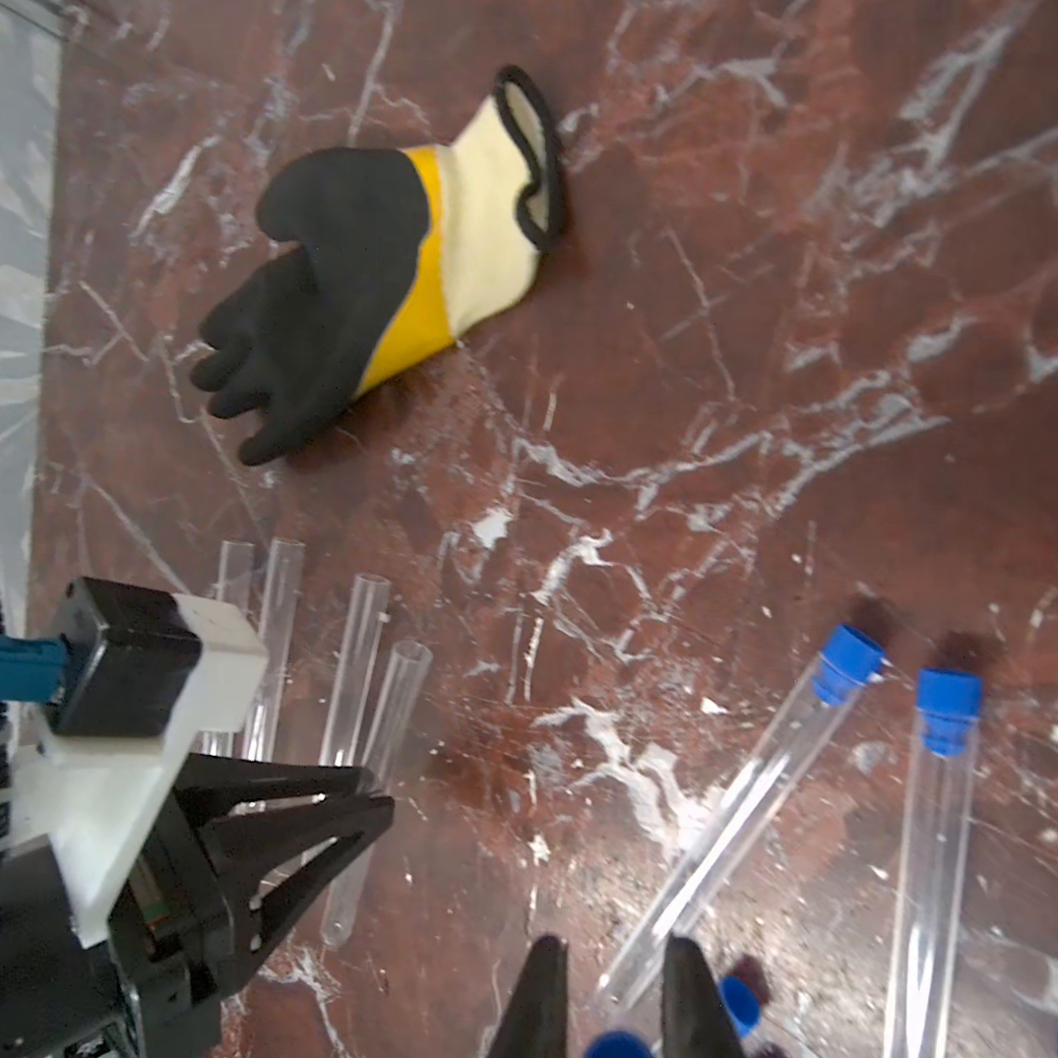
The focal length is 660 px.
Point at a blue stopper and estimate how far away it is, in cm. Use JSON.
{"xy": [851, 653], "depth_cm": 18.8}
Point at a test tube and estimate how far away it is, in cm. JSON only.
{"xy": [819, 702], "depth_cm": 20.5}
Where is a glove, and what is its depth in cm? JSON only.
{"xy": [425, 230], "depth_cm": 28.4}
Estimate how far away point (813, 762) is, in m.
0.206
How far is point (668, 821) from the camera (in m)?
0.234
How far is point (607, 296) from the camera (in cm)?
25.1
